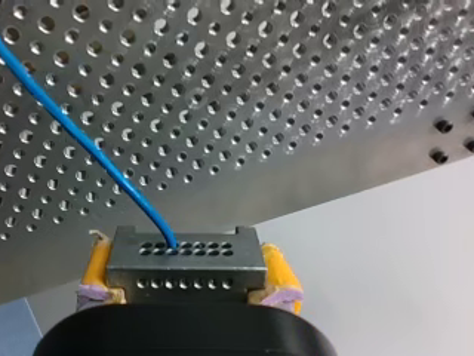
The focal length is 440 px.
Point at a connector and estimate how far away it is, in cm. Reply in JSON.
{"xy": [187, 263], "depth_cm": 11.4}
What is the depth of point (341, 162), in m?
0.347
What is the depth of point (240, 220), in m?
0.365
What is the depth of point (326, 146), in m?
0.334
